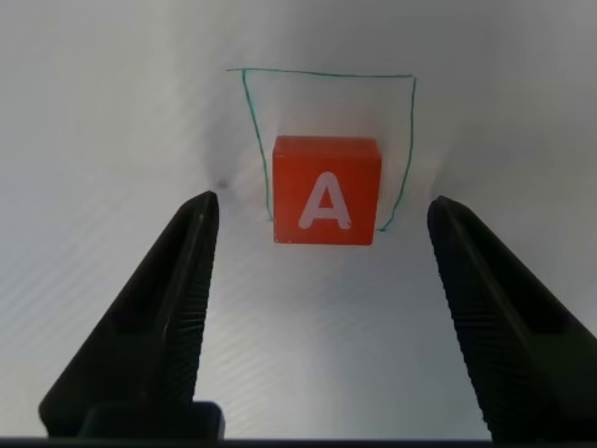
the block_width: 3.0 centimetres
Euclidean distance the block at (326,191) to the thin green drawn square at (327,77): 3.2 centimetres
